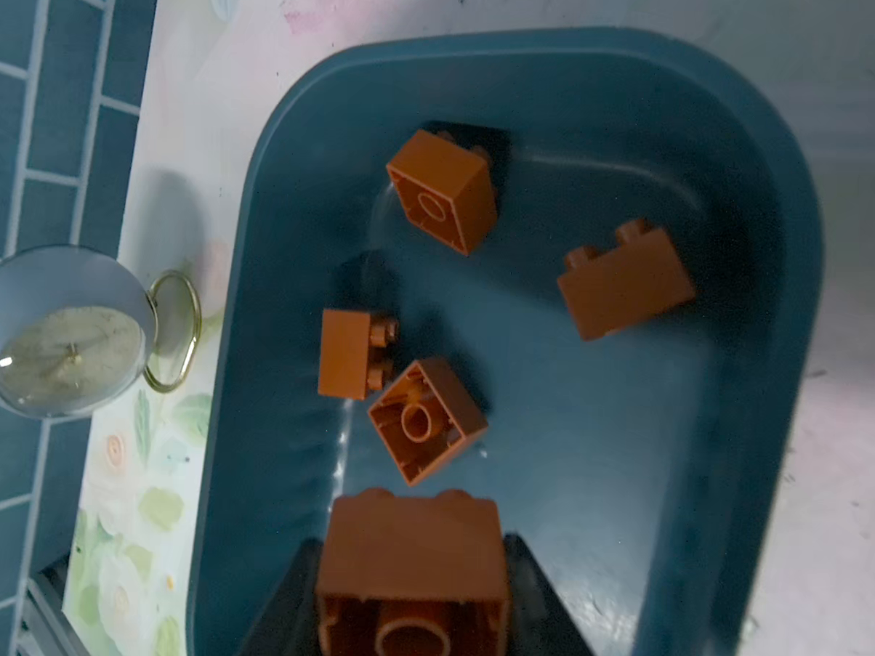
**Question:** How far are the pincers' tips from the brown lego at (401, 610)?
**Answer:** ~1.6 cm

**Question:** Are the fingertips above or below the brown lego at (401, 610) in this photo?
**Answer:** above

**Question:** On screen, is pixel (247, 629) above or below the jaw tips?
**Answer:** below

